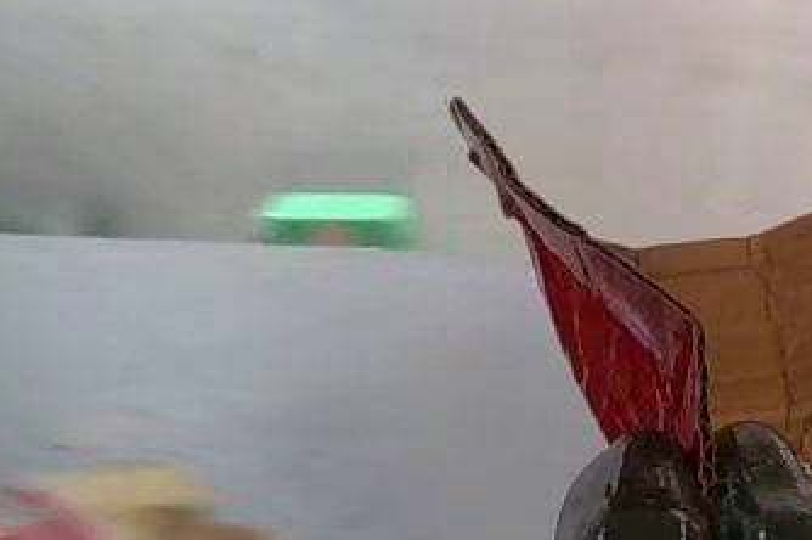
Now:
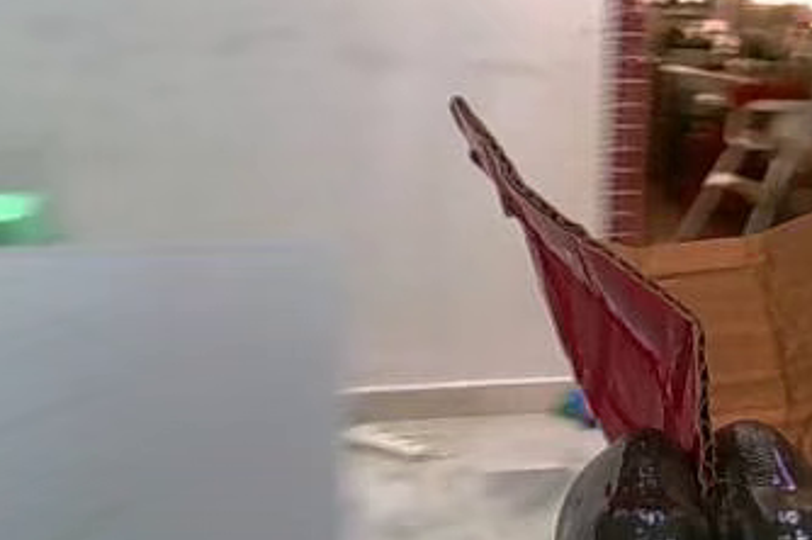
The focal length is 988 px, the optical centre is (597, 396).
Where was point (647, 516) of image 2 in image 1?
on the gripper
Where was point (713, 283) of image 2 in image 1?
moved
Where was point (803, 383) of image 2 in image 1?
moved
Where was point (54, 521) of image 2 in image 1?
out of view
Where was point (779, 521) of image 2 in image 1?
on the gripper
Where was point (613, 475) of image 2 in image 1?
on the gripper
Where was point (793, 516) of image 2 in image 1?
on the gripper
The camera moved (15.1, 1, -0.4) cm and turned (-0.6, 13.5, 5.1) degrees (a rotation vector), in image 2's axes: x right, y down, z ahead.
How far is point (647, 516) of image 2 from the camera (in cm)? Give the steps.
Match in image 1: it moves with the camera, so can't triangulate
Depth ~ 7.4 cm
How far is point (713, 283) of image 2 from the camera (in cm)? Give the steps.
Match in image 1: it moved, so can't triangulate
Depth ~ 15.8 cm
